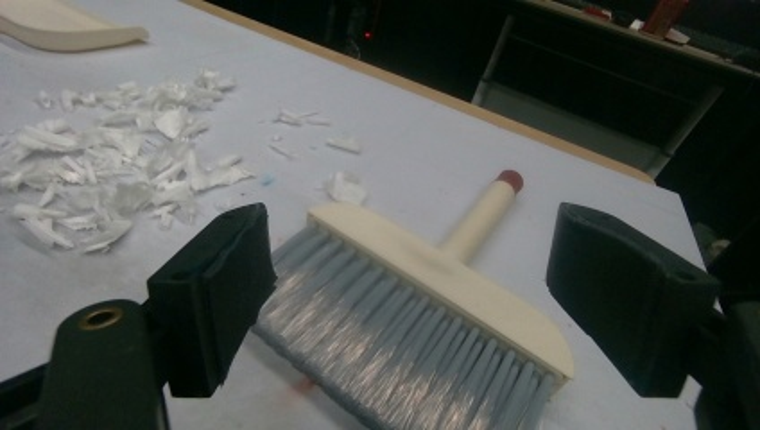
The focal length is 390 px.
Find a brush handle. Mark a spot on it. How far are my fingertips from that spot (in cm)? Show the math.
Where the fingertips would meet: at (410, 237), depth ≈ 11.2 cm
Brush handle: at (463, 242), depth ≈ 25.9 cm
Ahead = object depth − fingertip depth = 25.9 − 11.2 = 14.7 cm
Right of the fingertips ≈ 4.7 cm
Down from the fingertips ≈ 1.2 cm
Distance = √(ahead² + right² + down²) = √(14.7² + 4.7² + 1.2²) = 15.5 cm
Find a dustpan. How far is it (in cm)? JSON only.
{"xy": [60, 34], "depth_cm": 34.5}
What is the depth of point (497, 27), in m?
1.51
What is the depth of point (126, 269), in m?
0.19
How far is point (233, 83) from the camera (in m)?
0.38
